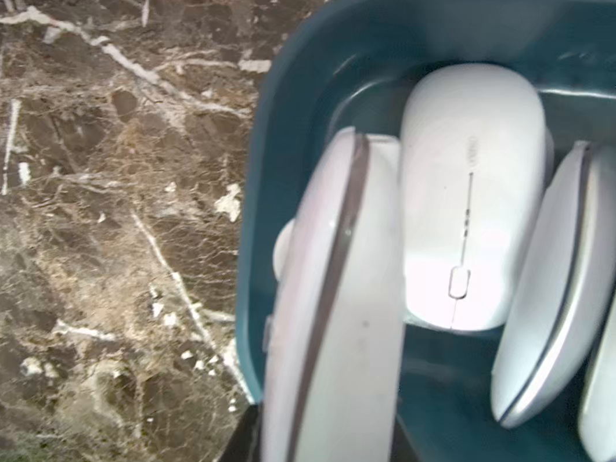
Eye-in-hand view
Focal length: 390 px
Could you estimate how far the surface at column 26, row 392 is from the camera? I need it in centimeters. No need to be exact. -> 27 centimeters
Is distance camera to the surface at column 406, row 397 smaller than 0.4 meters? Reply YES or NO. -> YES
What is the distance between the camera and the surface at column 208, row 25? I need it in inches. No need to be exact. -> 8 inches
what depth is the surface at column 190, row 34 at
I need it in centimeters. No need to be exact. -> 20 centimeters
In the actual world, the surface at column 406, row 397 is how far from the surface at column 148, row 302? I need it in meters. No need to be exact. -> 0.15 meters
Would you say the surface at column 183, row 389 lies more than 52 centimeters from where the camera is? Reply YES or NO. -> NO
